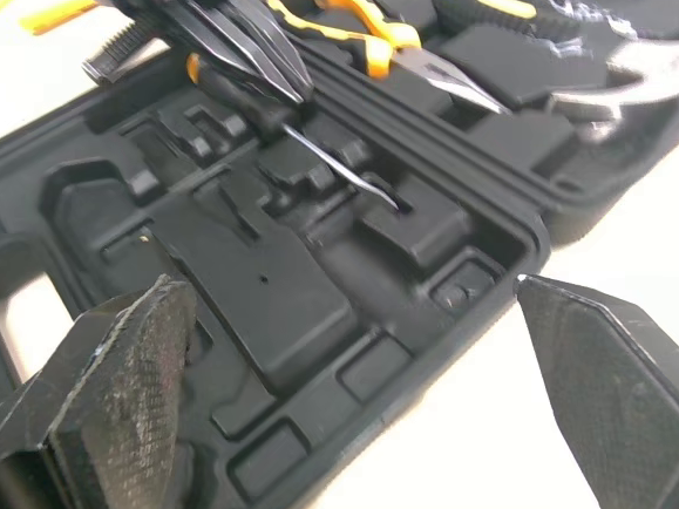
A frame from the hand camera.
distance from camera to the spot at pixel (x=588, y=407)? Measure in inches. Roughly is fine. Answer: About 3 inches
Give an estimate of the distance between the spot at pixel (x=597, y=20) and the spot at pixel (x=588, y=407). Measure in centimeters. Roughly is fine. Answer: About 23 centimeters
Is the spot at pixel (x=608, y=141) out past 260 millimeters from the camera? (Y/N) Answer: N
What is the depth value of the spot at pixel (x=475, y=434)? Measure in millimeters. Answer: About 153 millimeters
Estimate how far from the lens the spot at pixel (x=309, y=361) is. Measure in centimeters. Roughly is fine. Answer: About 16 centimeters
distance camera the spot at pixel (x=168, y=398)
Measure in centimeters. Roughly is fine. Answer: About 8 centimeters
